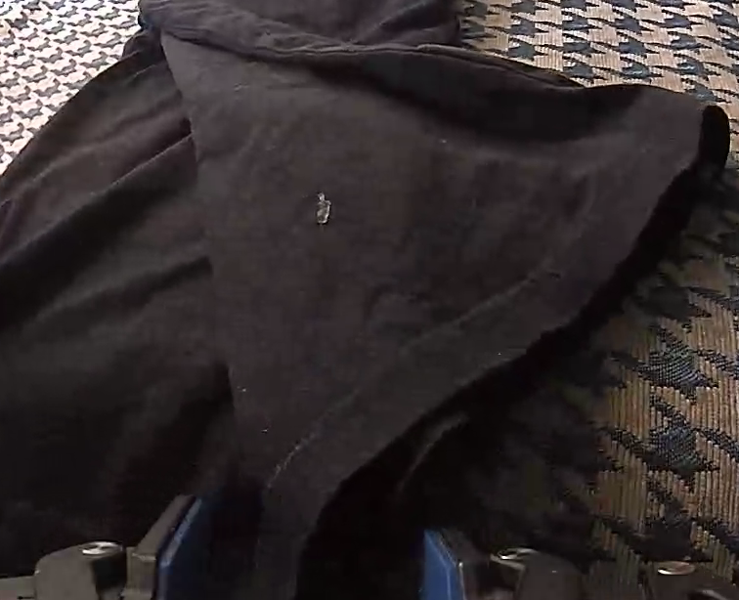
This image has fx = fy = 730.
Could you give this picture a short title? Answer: Dark garment on patterned fabric
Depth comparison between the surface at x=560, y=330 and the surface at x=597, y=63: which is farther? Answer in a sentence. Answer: The surface at x=597, y=63 is more distant.
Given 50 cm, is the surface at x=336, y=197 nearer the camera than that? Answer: yes
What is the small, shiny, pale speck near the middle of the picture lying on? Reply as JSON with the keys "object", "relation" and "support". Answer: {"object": "small shiny pale speck", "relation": "on", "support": "dark cloth"}
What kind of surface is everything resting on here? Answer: It is a woven fabric surface with a houndstooth-like pattern.
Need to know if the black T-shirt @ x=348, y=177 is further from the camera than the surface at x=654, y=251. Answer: yes
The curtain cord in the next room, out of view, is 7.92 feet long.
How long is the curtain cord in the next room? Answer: 7.92 feet
